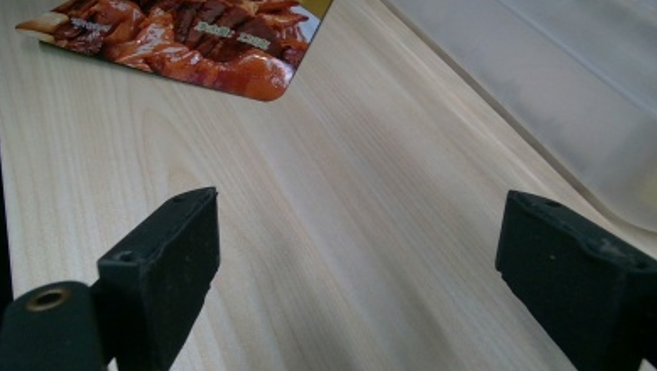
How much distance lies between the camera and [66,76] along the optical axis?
198 millimetres

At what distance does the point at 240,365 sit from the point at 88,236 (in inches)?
3.24

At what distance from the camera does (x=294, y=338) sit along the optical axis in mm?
125

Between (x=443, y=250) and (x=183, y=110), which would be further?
(x=183, y=110)

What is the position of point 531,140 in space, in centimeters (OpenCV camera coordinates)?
(9.2, -2.0, 16.7)

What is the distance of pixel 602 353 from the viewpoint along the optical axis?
0.065 metres

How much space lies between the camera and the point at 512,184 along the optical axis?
6.20 inches

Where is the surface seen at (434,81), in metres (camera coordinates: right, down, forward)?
(0.055, -0.054, 0.190)

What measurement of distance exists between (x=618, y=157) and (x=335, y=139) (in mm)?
108

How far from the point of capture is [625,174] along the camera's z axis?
129mm

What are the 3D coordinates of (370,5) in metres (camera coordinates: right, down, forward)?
(0.026, -0.113, 0.228)

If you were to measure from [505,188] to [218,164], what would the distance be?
0.125 metres

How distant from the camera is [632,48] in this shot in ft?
0.664

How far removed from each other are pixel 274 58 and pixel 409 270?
0.131 m

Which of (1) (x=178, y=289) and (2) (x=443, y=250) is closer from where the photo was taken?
(1) (x=178, y=289)

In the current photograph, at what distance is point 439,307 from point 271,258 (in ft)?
0.209

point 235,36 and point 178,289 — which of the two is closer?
point 178,289

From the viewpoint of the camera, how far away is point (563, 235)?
0.238 ft

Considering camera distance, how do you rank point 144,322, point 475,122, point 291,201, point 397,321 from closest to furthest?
point 144,322, point 397,321, point 291,201, point 475,122

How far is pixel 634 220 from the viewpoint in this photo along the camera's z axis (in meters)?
0.140

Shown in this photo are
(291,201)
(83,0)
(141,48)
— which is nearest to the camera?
(291,201)

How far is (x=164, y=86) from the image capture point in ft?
0.631

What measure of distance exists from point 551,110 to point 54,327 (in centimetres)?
16.8
